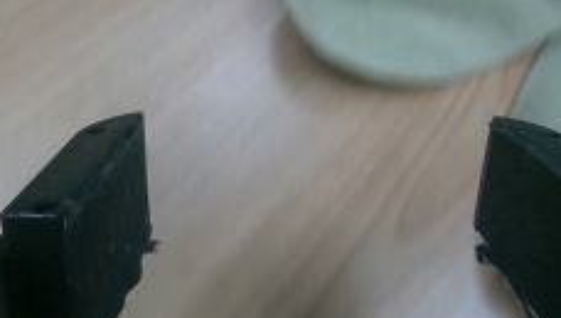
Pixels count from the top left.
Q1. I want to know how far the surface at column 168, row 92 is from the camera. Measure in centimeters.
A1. 15.4 cm.

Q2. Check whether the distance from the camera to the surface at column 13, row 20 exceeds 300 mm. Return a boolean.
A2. False

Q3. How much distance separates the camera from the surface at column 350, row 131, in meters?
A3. 0.155 m.

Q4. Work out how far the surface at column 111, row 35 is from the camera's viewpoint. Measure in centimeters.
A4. 16.0 cm.

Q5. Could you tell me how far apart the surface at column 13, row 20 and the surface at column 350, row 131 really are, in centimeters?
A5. 10.8 cm.

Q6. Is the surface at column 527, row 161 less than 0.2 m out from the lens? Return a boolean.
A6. True

